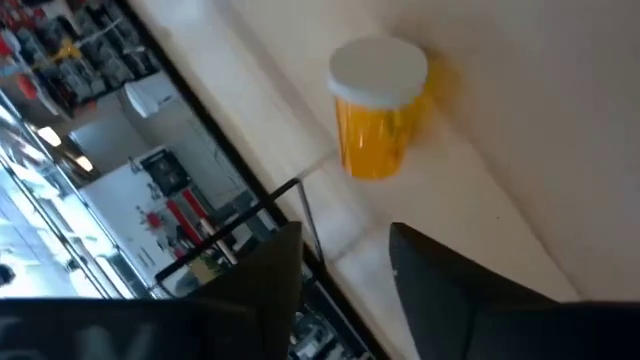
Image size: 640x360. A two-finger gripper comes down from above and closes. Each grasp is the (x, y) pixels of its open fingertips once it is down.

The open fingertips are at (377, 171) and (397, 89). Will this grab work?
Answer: No

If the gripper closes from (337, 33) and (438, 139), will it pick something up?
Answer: Yes

